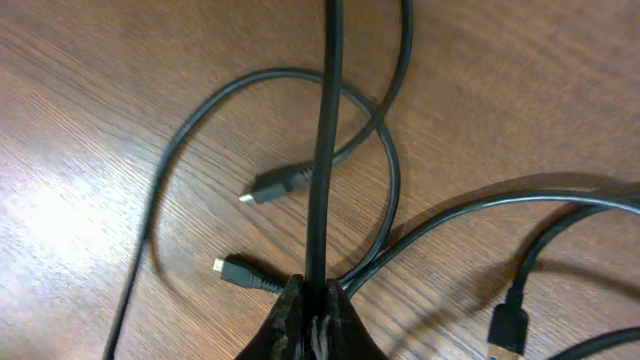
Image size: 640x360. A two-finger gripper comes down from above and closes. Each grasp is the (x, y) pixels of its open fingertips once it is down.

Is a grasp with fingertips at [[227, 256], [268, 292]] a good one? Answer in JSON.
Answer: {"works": false, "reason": "slips"}

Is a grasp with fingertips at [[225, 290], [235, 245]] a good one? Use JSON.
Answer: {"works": true}

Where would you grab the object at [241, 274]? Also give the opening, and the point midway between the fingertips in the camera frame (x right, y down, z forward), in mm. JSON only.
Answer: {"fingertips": [[242, 300], [255, 248]], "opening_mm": 35, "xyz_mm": [-43, 61, 205]}

